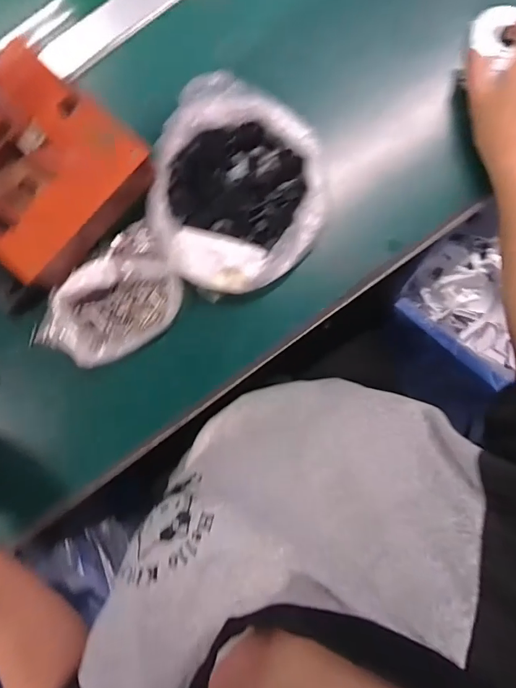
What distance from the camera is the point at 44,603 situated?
15.14 inches

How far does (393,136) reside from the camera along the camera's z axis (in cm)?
50.6

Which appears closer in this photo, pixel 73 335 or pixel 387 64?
pixel 73 335

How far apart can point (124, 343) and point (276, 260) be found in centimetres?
17.3

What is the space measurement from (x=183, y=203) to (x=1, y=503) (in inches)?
14.62

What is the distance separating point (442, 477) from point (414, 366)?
372 mm

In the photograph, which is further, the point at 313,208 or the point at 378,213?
the point at 378,213

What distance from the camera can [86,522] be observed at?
1.898 feet

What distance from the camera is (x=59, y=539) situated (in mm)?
547

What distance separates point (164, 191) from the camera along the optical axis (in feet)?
1.273

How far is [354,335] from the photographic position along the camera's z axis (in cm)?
60.8

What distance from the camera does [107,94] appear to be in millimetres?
437

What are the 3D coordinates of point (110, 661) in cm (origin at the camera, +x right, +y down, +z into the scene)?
(-8.9, 19.2, 24.6)

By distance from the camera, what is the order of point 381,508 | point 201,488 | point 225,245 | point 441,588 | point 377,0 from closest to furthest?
1. point 441,588
2. point 381,508
3. point 201,488
4. point 225,245
5. point 377,0

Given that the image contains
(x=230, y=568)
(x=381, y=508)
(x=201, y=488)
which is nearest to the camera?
(x=381, y=508)

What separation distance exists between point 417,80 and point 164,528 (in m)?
0.538

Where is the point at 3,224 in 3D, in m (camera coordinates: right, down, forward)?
(-0.220, -0.103, 0.352)

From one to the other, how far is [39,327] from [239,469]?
0.828 feet

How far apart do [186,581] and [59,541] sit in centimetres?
36.8

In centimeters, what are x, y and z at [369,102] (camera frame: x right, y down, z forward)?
(13.5, -29.4, 49.5)

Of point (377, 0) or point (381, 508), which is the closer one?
point (381, 508)

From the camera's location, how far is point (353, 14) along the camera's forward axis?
45.3 centimetres

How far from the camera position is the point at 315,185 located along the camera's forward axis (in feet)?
1.295
